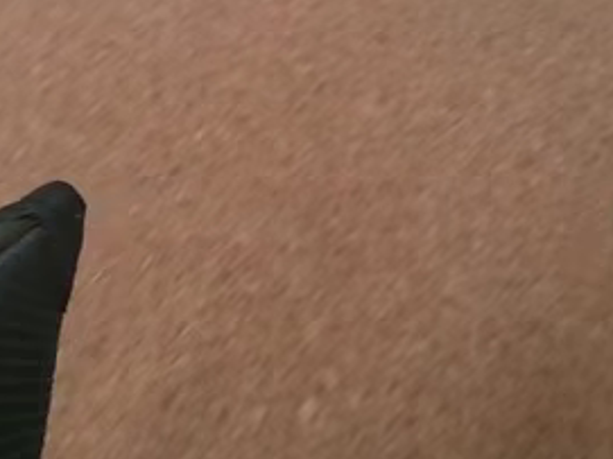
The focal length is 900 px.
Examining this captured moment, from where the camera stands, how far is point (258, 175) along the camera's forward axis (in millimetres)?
204

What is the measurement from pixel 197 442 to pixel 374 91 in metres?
0.09

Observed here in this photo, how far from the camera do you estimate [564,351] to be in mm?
169

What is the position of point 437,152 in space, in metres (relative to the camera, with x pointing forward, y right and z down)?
(0.200, 0.029, -0.017)

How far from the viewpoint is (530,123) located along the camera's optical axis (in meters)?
0.20

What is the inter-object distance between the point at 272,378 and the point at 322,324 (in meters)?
0.01

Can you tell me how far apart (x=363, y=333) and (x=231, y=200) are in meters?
0.04

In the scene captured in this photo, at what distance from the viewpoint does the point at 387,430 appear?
16.5 centimetres

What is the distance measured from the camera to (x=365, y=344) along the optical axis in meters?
0.17

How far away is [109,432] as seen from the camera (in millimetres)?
171

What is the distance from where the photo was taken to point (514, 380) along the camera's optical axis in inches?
6.55

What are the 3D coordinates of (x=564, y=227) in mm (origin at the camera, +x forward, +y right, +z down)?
(184, 53, -1)

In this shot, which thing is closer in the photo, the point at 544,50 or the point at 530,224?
the point at 530,224

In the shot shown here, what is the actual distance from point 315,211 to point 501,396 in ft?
0.18

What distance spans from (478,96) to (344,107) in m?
0.03

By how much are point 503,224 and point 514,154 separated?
0.02 metres

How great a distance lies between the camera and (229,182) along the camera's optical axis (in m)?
0.20

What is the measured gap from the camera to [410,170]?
0.20 m

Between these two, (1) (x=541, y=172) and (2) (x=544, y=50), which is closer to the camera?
(1) (x=541, y=172)

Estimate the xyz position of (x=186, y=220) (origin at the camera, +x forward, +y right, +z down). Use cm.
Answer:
(19.9, -2.7, -0.2)
